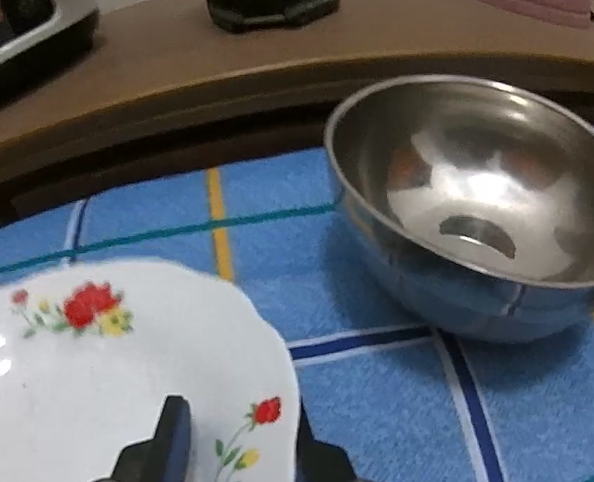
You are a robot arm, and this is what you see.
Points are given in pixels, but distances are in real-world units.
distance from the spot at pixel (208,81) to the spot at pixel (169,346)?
0.164 m
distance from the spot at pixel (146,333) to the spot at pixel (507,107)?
0.181 m
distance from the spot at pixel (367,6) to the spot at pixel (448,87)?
0.216 m
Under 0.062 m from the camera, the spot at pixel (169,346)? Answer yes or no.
no
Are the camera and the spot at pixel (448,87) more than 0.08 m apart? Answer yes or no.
yes
